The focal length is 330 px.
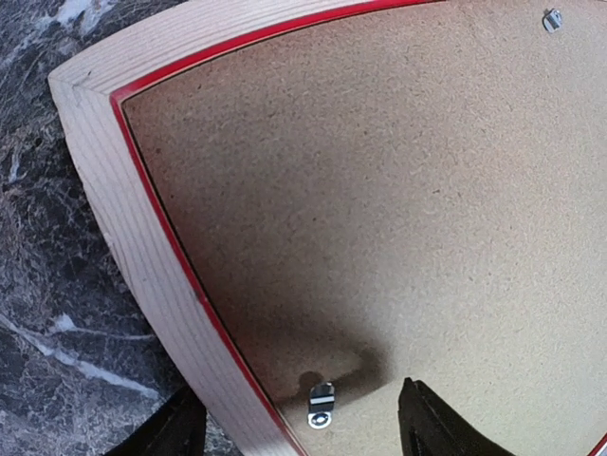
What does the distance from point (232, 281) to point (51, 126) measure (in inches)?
3.03

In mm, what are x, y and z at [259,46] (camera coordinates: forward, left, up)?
(79, 10, 50)

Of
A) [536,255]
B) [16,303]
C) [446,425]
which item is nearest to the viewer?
[446,425]

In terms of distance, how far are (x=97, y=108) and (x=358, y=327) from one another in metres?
0.095

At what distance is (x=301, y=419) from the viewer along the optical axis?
3.84 inches

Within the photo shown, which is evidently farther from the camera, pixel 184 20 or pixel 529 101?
pixel 529 101

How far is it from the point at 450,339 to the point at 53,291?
0.457 feet

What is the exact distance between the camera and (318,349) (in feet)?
0.311

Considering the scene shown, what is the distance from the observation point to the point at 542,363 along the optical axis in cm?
12.0

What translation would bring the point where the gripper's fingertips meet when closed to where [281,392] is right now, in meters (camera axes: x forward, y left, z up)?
(0.002, 0.007, 0.002)

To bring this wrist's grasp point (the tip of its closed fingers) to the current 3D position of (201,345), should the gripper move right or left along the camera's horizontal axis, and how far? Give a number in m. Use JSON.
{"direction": "left", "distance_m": 0.027}

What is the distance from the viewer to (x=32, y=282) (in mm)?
85

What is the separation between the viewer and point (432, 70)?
89 millimetres

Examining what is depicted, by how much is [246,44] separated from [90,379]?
4.79 inches

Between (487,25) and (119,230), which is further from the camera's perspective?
(487,25)

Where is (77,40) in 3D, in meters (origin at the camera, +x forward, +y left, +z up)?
(0.078, 0.071, 0.062)

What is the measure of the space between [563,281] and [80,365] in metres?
0.205

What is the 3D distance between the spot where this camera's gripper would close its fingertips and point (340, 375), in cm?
1.5

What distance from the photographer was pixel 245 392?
0.269 ft

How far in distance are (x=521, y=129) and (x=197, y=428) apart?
5.99 inches

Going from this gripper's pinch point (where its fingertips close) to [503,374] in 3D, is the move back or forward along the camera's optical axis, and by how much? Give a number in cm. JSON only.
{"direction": "forward", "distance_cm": 2.2}

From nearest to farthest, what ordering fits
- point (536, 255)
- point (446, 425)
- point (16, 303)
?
point (446, 425) < point (16, 303) < point (536, 255)

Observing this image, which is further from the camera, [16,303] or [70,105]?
[16,303]

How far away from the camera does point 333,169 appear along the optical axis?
0.287 feet

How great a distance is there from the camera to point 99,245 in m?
0.089

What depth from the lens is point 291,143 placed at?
8.5 centimetres

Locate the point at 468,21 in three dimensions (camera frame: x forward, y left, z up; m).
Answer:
(0.089, -0.062, 0.075)
